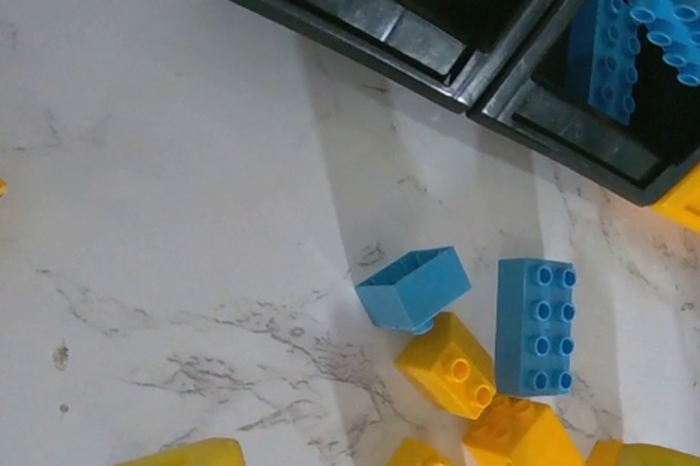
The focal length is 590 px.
If a scanner read this picture from top to bottom, which of the blue brick at (603, 42) or the blue lego at (534, 299) would get scanned first?
=> the blue brick
If the photo were rotated 360 degrees, which side would the blue lego at (534, 299) end up on, right or left?
=> right
Pulling the blue lego at (534, 299) to centre it in the picture: is the leading edge its right or left side?
=> left
